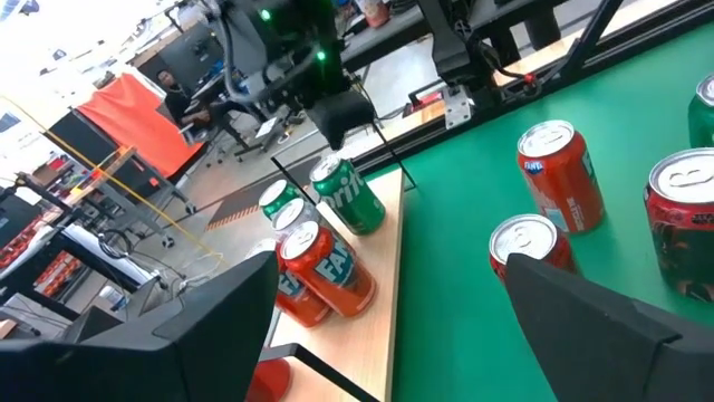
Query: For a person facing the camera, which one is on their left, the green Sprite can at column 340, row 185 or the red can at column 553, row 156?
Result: the red can
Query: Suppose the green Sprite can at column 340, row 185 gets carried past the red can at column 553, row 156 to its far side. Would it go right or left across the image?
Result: right
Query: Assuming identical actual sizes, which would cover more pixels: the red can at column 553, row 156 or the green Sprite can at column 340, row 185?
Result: the red can
